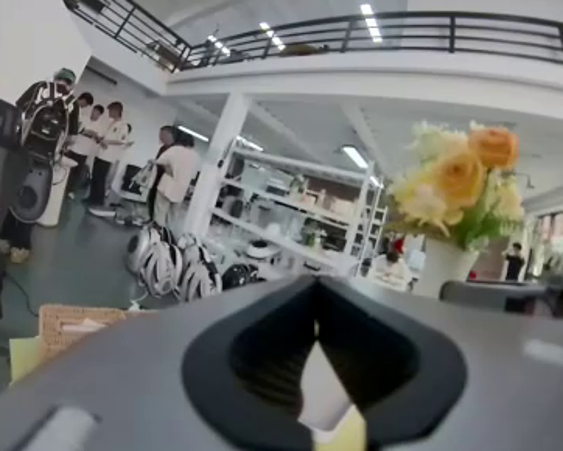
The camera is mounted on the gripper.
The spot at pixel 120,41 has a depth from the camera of 3.0 meters.
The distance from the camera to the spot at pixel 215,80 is 3.2 meters.
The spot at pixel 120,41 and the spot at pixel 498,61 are 5.6 meters apart.
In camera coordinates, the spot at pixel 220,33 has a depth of 4.4 meters.
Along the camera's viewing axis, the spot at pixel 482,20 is 1.4 meters out.
